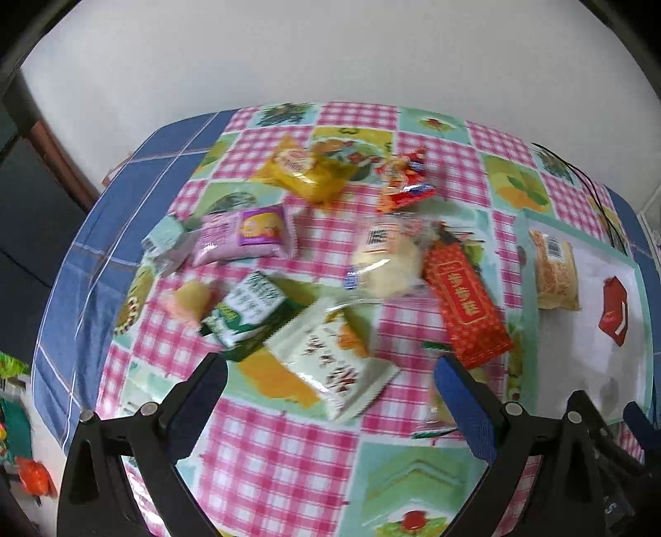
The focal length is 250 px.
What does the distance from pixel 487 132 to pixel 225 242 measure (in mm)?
438

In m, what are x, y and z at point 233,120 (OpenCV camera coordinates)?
(-0.178, -0.304, 0.376)

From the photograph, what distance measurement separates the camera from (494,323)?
0.18 meters

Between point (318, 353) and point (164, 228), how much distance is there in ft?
0.75

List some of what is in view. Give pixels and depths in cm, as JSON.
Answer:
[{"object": "white-green packet", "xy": [330, 364], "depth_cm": 18.0}]

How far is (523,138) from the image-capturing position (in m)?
0.32

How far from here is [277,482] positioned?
15.4 cm

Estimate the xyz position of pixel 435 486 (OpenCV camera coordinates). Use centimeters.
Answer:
(8.5, 16.3, 14.2)

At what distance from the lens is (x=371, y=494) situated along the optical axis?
0.14m

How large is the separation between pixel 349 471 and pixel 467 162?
0.38 metres

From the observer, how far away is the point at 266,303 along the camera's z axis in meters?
0.20

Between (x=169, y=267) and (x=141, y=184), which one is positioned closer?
(x=169, y=267)

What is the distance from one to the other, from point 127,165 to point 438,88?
65.5cm

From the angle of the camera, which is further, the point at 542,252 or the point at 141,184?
the point at 141,184

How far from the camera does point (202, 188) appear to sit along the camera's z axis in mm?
306

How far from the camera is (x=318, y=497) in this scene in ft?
0.48

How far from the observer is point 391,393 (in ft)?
0.60
